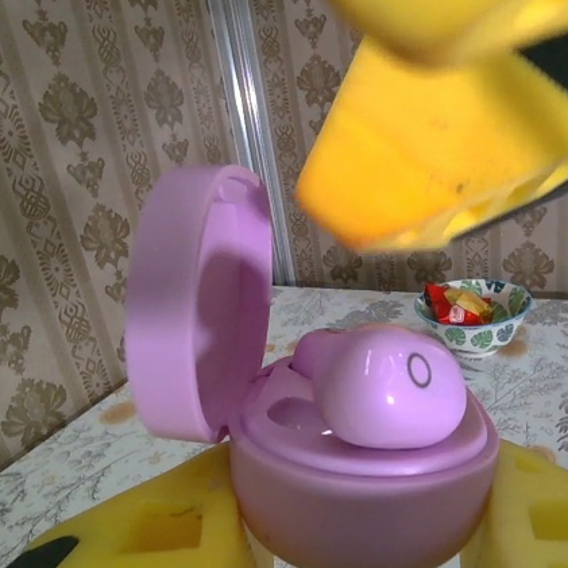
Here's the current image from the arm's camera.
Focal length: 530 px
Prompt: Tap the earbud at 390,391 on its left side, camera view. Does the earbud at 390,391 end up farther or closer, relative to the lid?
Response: Farther

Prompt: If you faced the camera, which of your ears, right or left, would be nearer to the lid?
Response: Right

